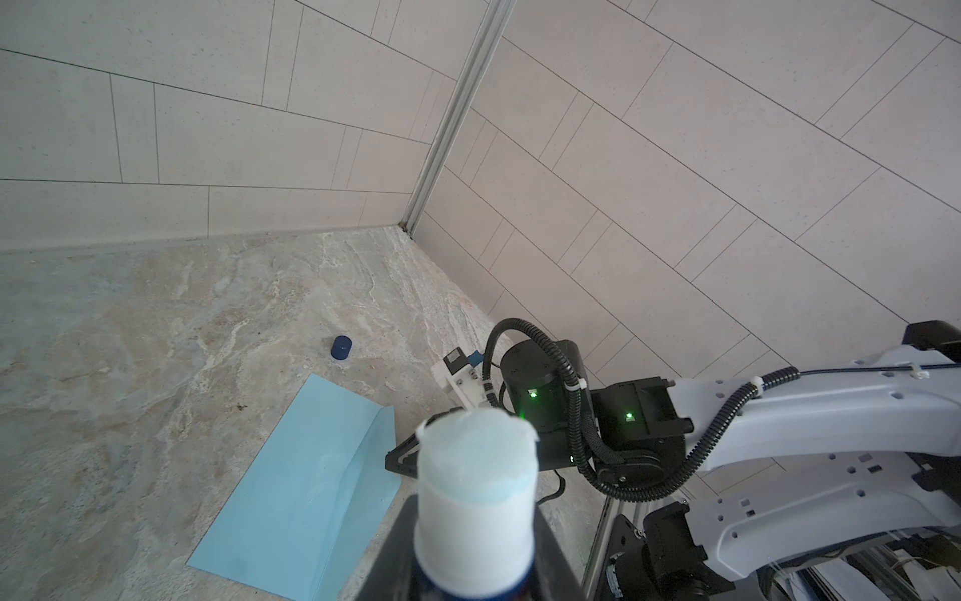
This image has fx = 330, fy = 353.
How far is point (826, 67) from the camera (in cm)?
47.2
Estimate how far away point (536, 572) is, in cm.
6.7
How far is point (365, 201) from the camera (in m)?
0.76
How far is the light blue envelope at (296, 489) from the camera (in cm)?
34.9
